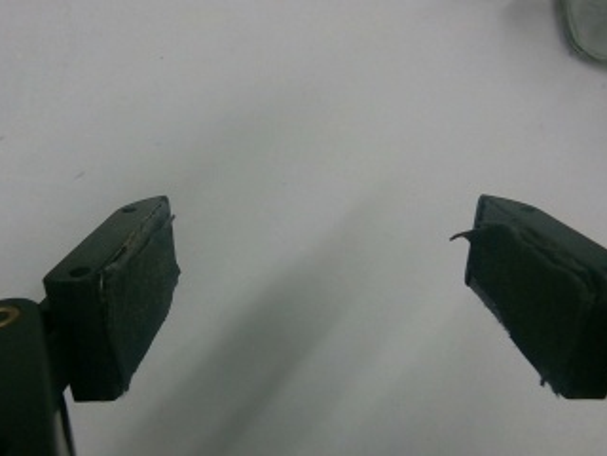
Question: Point <224, 152> is how far from the camera? Use a full sentence.
Answer: The depth of point <224, 152> is 16 cm.

Question: Figure out whether point <399, 171> or point <420, 48> is nearer the camera. Use a full sentence.
Answer: Point <420, 48> and point <399, 171> differ in depth, and the closer of them is point <399, 171>.

Question: Could you estimate how far point <429, 303> is from the camera? Use a full sentence.
Answer: Along the camera's viewing axis, point <429, 303> is 15 cm out.

Question: How far is point <36, 97> away from point <420, 48>? Use a full sentence.
Answer: The distance of point <36, 97> from point <420, 48> is about 17 cm.

